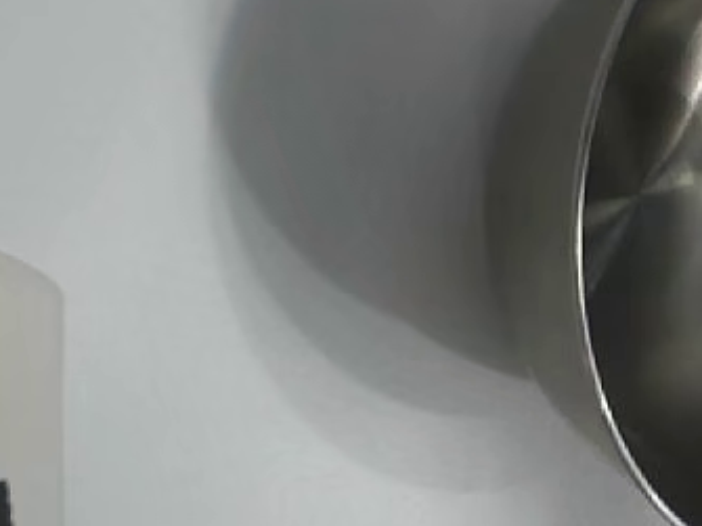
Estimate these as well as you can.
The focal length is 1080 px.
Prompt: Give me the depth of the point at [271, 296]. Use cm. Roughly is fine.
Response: 33 centimetres

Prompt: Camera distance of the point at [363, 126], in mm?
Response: 337 millimetres

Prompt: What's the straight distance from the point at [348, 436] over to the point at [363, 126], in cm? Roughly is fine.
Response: 10 centimetres

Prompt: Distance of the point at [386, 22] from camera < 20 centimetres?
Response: No

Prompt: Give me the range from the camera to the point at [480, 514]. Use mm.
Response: 374 millimetres

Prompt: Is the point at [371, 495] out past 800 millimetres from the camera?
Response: No

